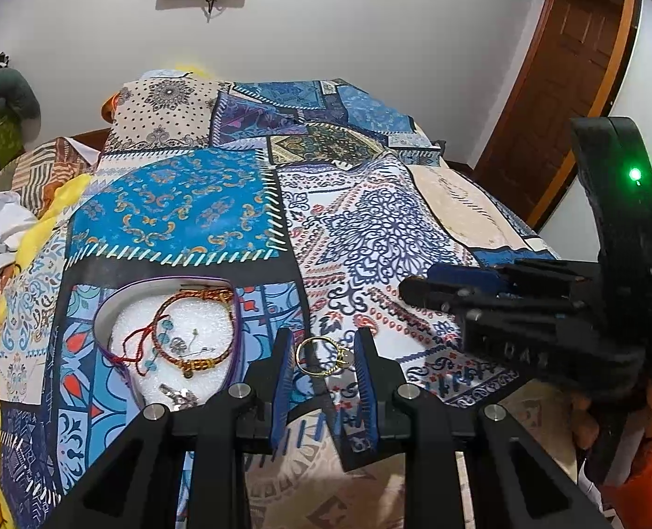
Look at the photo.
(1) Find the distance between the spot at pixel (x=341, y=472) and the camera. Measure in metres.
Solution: roughly 0.101 m
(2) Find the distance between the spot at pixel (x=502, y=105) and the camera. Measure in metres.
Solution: roughly 1.611 m
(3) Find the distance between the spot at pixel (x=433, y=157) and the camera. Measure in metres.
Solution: roughly 0.605 m
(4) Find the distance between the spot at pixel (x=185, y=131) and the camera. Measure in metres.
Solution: roughly 0.450 m
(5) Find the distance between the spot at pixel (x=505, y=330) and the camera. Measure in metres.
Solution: roughly 0.092 m
